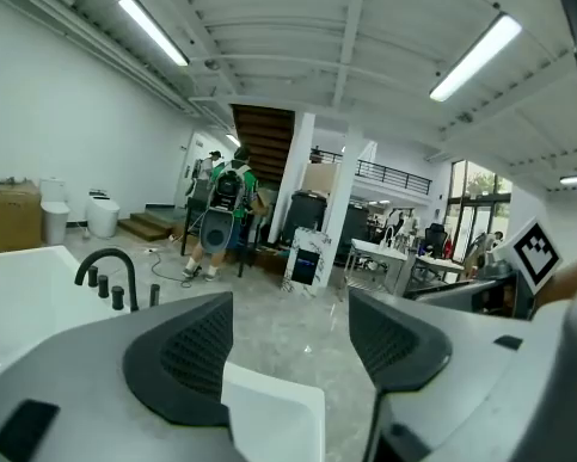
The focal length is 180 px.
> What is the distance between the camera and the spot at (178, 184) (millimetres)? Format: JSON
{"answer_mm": 3910}
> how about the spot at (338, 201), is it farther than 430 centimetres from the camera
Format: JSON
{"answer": false}
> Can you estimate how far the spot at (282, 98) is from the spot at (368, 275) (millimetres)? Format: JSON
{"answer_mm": 3308}
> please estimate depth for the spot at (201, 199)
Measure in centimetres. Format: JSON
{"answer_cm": 231.3}
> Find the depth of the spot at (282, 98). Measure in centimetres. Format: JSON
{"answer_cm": 253.6}
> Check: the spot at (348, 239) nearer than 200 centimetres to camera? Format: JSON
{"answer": false}
